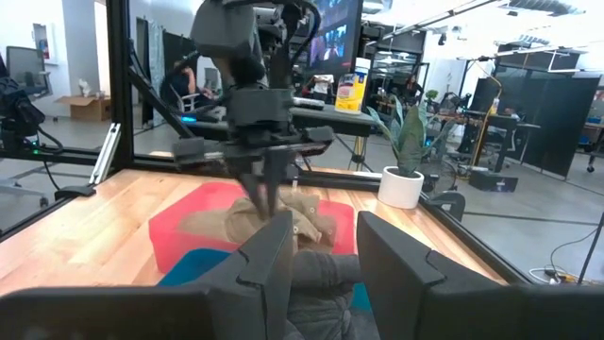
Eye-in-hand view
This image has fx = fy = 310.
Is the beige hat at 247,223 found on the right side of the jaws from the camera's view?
No.
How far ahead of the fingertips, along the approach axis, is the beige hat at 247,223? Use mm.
217 millimetres forward.
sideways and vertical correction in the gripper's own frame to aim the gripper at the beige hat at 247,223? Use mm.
71 millimetres left, then 125 millimetres down.
